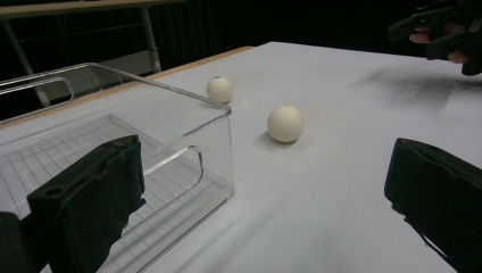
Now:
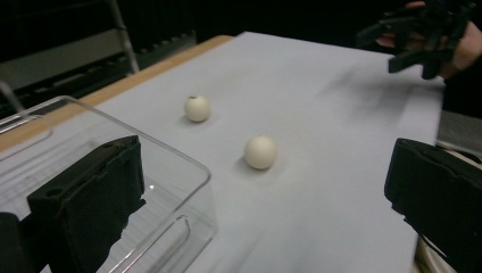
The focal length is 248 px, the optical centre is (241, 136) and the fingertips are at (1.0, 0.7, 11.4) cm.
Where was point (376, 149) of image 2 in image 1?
[417, 133]
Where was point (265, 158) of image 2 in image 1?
[291, 129]
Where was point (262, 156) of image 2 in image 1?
[287, 126]
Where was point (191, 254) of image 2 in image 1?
[203, 211]
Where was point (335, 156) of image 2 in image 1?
[369, 137]
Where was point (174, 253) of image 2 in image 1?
[184, 207]
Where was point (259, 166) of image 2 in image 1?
[283, 139]
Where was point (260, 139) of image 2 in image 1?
[286, 108]
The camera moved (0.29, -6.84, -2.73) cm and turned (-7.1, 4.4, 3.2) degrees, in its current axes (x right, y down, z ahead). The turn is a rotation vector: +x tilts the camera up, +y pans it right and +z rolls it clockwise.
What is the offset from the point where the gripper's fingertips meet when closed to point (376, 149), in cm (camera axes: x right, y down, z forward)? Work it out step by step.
Match in image 1: (417, 133)
Lens distortion: small
Without the rotation = (417, 133) rotated by (7.1, -4.4, -3.2) degrees = (390, 94)
Disparity in y = 94 - 149 = -55 px
Pixels from centre = 94 - 136 = -42 px
Depth = (focal length * move down - pixels from centre * move ahead) / disparity = (248 * (-6.84) - (-42) * (-2.73)) / (-55) = (-1696.32 - 114.66) / (-55) = -1810.98 / (-55) = 32.9 cm
Right of the camera ≈ 18.2 cm
Down from the camera ≈ 1.7 cm
From the fingertips = (right, down, depth) - fingertips = (18.2, 1.7, 32.9) - (1.0, 0.7, 11.4) = (17.2, 1.0, 21.5) cm
Between the fingers? no
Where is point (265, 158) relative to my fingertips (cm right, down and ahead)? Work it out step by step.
Match in image 1: (291, 129)
Lens distortion: small
Without the rotation = (291, 129) rotated by (7.1, -4.4, -3.2) degrees = (271, 96)
Disparity in y = 96 - 158 = -62 px
Pixels from centre = 96 - 136 = -40 px
Depth = (focal length * move down - pixels from centre * move ahead) / disparity = (248 * (-6.84) - (-40) * (-2.73)) / (-62) = (-1696.32 - 109.2) / (-62) = -1805.52 / (-62) = 29.1 cm
Right of the camera = (x - centre x) * depth / focal length = (265 - 241) * 29.1 / 248 = 2.8 cm
Down from the camera = (y - centre y) * depth / focal length = (158 - 136) * 29.1 / 248 = 2.6 cm
From the fingertips = (right, down, depth) - fingertips = (2.8, 2.6, 29.1) - (1.0, 0.7, 11.4) = (1.8, 1.9, 17.7) cm
Between the fingers? no
